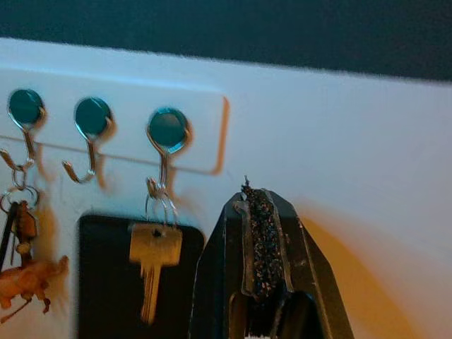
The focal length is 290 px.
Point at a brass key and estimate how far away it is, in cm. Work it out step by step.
Location: (153, 261)
Edges: (151, 323), (157, 223)
Span in the image = √((157 − 151)² + (323 − 223)²) = 100 px
Actual span ≈ 5.0 cm
Depth = focal length × actual span ÷ span in the image = 290 × 5.0 ÷ 100 = 14.5 cm
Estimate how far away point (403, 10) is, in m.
0.12
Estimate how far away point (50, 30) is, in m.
0.15
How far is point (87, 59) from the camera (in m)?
0.15
